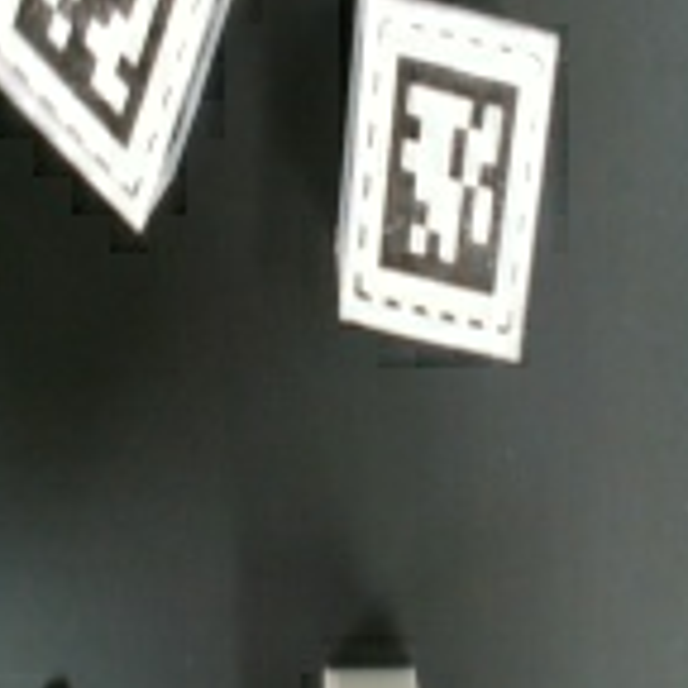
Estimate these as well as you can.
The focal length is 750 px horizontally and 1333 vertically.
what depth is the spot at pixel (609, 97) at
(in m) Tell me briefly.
0.152 metres.

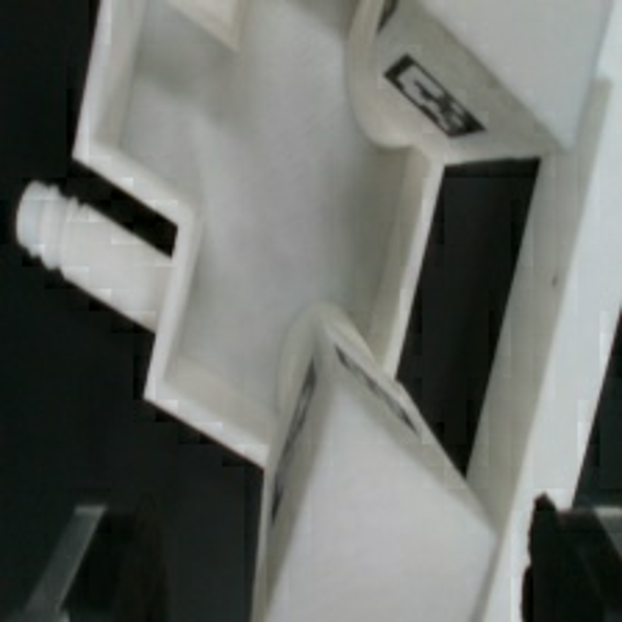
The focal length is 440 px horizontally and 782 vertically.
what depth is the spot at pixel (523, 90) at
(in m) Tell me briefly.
0.074 metres.

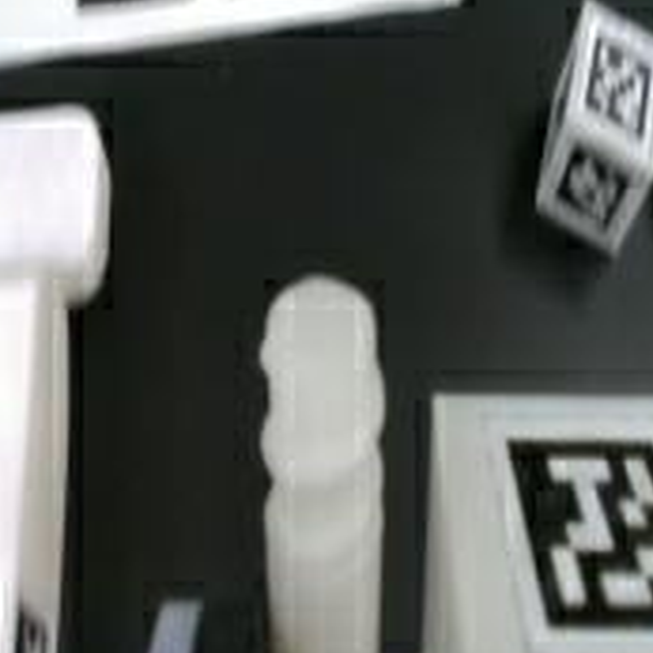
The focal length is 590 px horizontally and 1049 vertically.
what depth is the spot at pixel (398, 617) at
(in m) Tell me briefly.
0.187 metres.

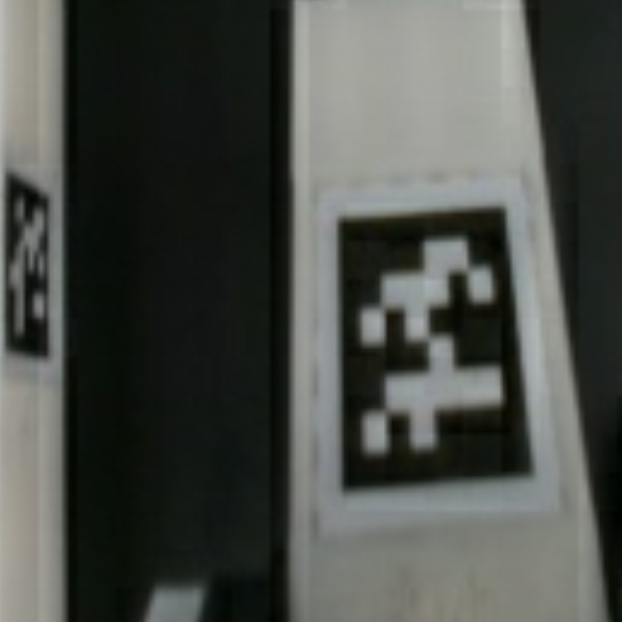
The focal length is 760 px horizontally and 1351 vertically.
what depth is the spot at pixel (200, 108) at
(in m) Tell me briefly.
0.178 metres.

